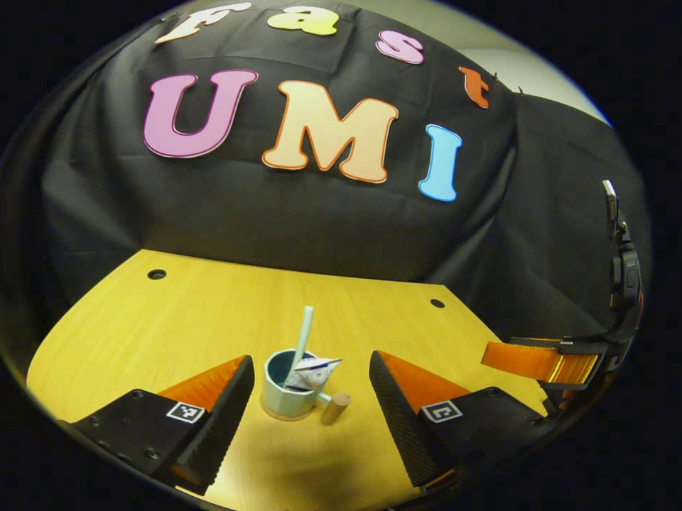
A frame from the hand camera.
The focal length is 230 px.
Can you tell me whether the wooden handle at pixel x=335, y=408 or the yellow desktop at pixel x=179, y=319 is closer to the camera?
wooden handle
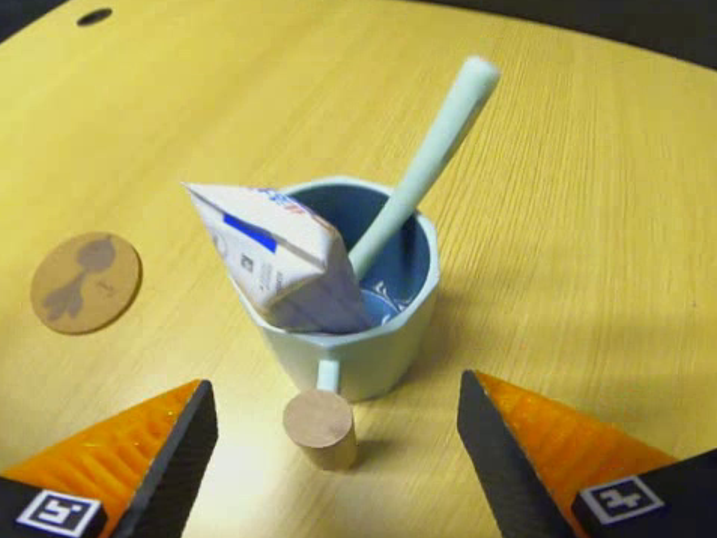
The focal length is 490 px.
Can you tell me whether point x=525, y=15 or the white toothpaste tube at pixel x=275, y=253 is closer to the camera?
white toothpaste tube at pixel x=275, y=253
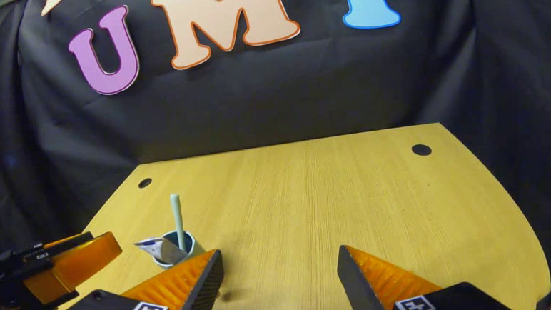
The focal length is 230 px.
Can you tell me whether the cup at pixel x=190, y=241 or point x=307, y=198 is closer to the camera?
cup at pixel x=190, y=241
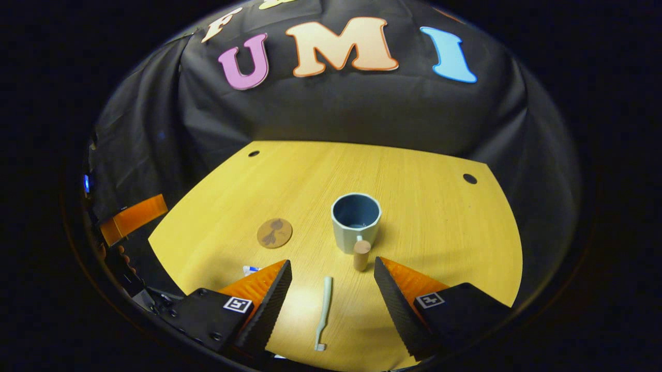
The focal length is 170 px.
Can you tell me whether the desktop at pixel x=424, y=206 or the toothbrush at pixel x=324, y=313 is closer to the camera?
toothbrush
